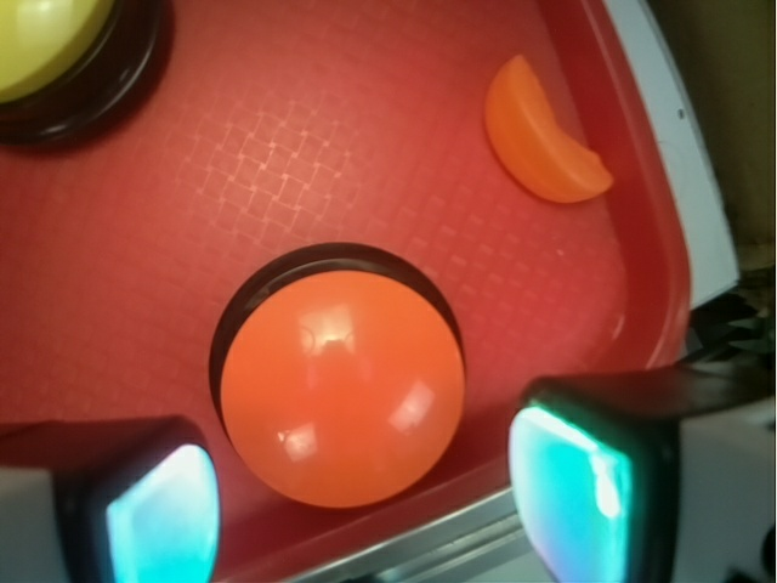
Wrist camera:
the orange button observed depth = 4.3 in
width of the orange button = 2.7 in
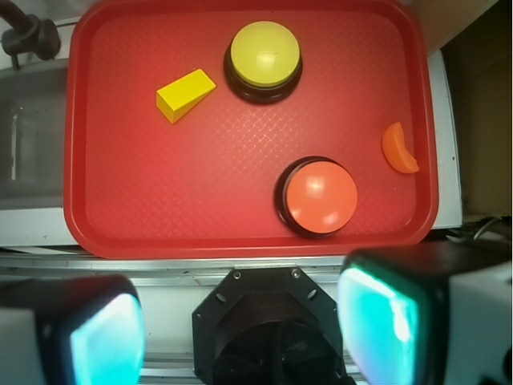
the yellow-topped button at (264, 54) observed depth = 10.2 in
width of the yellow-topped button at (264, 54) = 2.8 in
